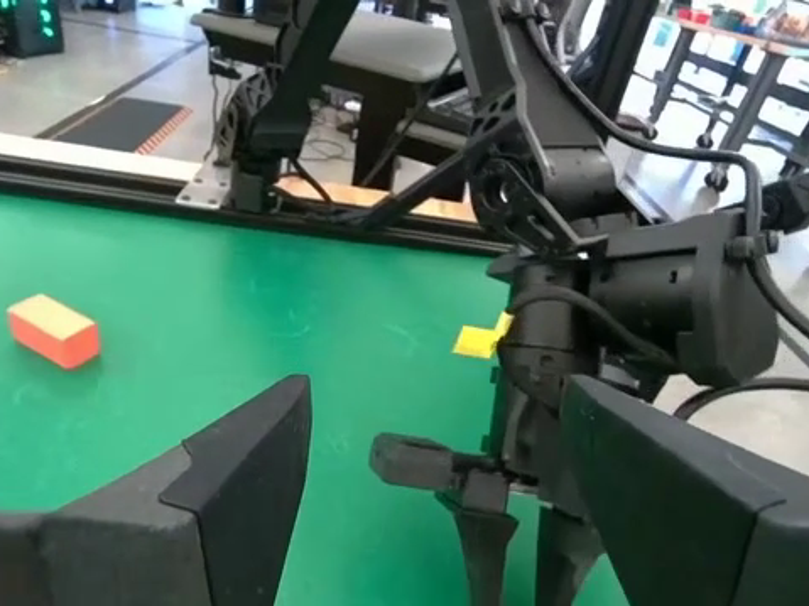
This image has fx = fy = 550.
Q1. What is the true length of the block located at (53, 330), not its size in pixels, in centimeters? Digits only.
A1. 7.2

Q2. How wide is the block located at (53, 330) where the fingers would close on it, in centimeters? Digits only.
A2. 4.0

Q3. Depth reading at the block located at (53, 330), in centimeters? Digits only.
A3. 40.5

